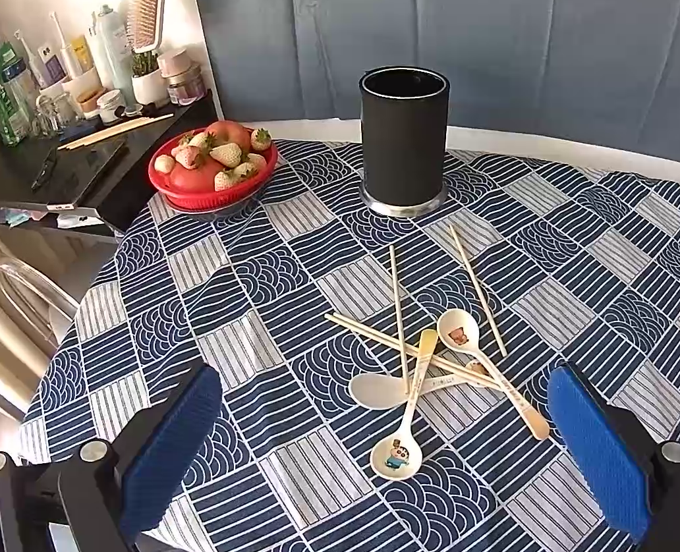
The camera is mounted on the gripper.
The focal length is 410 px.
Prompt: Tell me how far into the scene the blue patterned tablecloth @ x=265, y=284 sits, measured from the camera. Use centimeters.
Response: 45.3 cm

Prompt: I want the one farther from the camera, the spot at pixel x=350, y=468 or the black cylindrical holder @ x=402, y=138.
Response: The black cylindrical holder @ x=402, y=138

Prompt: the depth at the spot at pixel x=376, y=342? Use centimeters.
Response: 39.0 cm

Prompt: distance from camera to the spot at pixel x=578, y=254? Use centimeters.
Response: 43.3 cm

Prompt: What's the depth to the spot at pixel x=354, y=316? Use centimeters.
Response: 41.3 cm

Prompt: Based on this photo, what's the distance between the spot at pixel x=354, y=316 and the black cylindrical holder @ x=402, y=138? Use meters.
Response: 0.201 m

